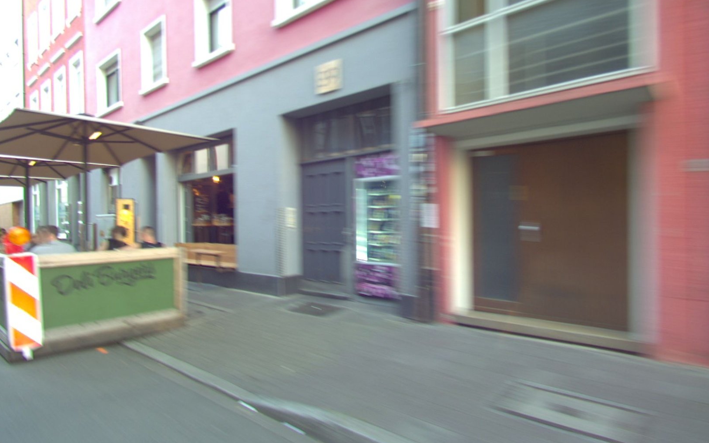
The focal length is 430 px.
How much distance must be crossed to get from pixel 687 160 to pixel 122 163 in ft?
28.1

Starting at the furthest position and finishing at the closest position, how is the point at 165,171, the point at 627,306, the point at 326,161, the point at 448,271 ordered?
the point at 165,171, the point at 326,161, the point at 448,271, the point at 627,306

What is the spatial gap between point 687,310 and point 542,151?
6.67 ft

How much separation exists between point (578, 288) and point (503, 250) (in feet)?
2.93

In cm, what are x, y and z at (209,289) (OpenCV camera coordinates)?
(-303, 138, 883)

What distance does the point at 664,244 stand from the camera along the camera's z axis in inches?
160

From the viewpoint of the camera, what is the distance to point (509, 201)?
536 centimetres

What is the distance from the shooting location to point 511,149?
531 cm

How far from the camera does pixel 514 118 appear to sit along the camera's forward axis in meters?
4.76

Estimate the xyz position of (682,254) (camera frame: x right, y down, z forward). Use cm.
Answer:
(290, 29, 406)

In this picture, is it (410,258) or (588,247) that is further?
(410,258)

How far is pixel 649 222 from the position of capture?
4470 millimetres

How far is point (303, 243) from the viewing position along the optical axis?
26.0 feet

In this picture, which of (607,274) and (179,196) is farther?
(179,196)

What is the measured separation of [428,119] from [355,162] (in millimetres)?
2184

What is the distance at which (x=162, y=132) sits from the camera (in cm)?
636

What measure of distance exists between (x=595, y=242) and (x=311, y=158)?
464cm

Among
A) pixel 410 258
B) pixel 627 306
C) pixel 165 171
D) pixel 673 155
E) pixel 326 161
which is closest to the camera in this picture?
pixel 673 155

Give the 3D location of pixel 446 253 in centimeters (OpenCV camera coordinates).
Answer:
(113, 39, 548)

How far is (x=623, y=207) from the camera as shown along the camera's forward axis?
4607mm

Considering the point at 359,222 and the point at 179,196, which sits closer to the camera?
the point at 359,222

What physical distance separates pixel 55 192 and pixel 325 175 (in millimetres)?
14770

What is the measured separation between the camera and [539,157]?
16.8ft
